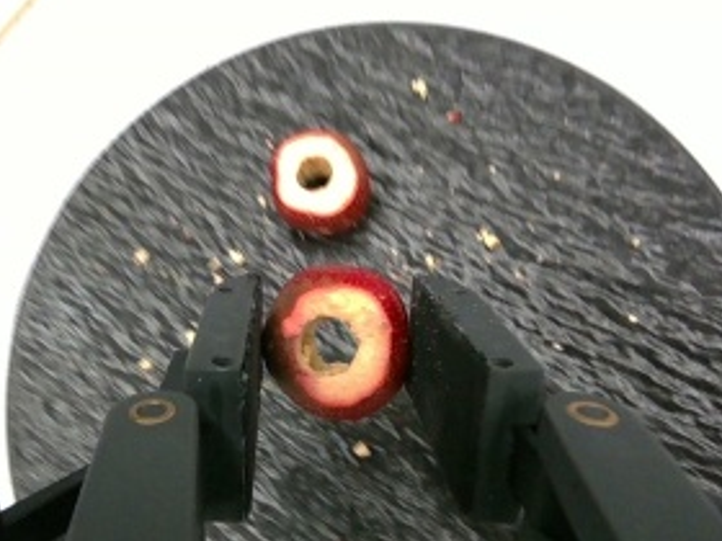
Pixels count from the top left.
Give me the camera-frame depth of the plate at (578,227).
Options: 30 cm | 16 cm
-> 16 cm
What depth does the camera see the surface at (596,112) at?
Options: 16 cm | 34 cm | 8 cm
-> 16 cm
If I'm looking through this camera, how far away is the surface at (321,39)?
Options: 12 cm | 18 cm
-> 18 cm
